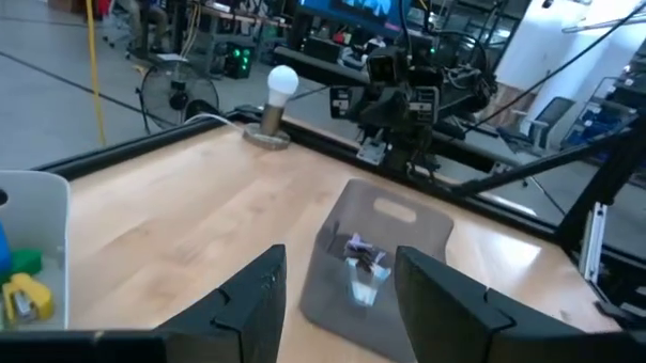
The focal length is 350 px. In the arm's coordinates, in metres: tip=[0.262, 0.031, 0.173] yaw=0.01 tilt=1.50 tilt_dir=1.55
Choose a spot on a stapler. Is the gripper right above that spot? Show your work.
Stapler: pixel (27, 294)
Spot straight below the gripper: below the image
Gap right in the image ≈ -0.172 m
Gap up in the image ≈ 0.103 m
Image right, in the arm's axes = (cos(yaw), sin(yaw)) = (cos(0.01), sin(0.01)) = (1.000, 0.010)
Image up, in the arm's axes = (-sin(yaw), cos(yaw)) = (-0.010, 1.000)
Move = gap right * image right + gap up * image up = -0.172 * (1.000, 0.010) + 0.103 * (-0.010, 1.000) = (-0.173, 0.101) m
New position = tip + move = (0.262, 0.031) + (-0.173, 0.101) = (0.089, 0.132) m
Distance to move = sqrt((-0.173)^2 + 0.101^2) = 0.200 m
Lined up (within 0.02 m)? 0.200 >= 0.02, so no
